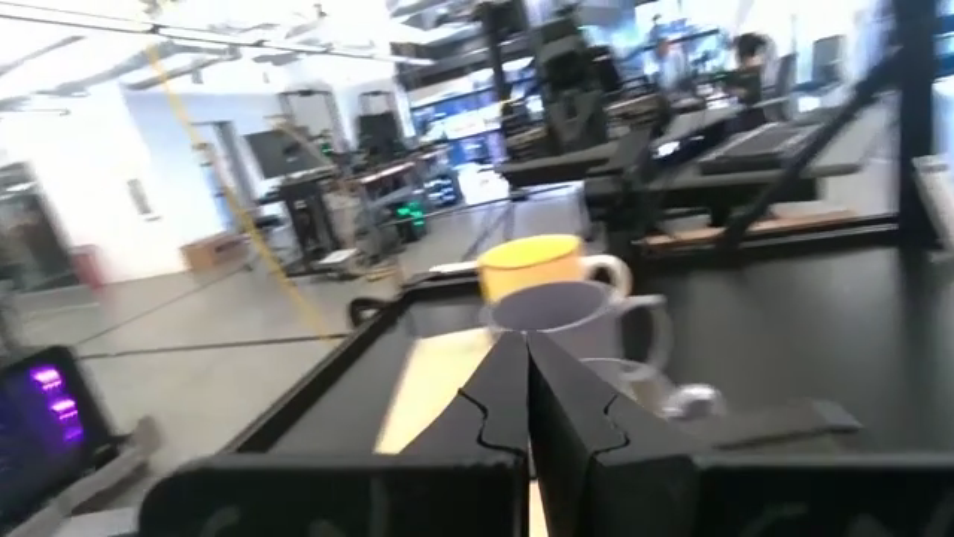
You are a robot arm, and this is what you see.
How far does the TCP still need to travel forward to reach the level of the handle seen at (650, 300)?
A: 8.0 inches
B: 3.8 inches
A

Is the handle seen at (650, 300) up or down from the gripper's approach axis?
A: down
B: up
A

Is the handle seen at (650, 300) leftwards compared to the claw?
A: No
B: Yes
A

